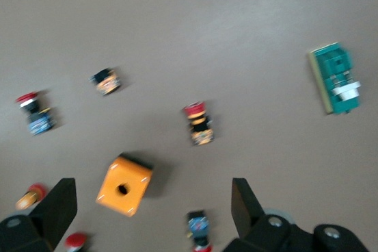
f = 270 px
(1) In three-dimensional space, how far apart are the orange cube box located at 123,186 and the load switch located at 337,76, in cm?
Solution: Approximately 42.3 centimetres
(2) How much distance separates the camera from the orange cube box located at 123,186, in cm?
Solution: Approximately 47.9 centimetres
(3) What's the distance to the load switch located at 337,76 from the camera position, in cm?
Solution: Approximately 45.5 centimetres
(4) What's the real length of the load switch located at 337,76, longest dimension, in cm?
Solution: Approximately 12.3 centimetres
